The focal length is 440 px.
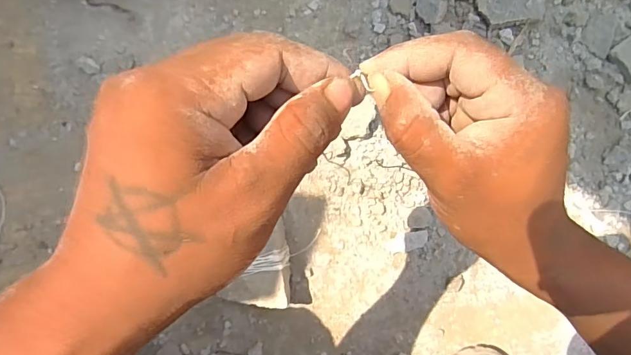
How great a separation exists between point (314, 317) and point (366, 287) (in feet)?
0.227

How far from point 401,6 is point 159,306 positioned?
45.4 centimetres

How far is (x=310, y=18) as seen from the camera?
519 millimetres

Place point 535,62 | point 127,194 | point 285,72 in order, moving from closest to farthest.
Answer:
point 127,194, point 285,72, point 535,62

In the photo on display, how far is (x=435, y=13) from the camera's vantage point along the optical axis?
1.581 feet

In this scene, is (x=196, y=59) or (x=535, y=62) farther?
(x=535, y=62)

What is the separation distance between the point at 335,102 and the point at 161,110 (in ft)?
0.197

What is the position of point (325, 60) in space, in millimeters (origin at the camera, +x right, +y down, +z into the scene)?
(5, -45, 173)

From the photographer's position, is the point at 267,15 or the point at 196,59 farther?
the point at 267,15

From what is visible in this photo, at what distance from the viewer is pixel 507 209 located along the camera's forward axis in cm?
16.9

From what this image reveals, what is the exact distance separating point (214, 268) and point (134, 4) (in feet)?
1.499

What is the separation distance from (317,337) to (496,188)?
412 mm

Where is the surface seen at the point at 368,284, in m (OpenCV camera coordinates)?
(0.066, 0.127, 0.524)

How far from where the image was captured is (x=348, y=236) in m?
0.522

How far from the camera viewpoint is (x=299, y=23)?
1.701 ft

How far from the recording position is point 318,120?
16.0 centimetres

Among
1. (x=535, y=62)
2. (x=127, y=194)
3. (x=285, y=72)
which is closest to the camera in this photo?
(x=127, y=194)

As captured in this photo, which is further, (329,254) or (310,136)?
(329,254)

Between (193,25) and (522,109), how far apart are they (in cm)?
44.3

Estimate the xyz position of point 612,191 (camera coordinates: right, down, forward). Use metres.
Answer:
(0.380, 0.018, 0.506)

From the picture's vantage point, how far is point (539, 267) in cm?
18.4

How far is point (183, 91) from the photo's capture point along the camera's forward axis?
14.6cm

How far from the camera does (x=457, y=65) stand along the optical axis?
6.64 inches
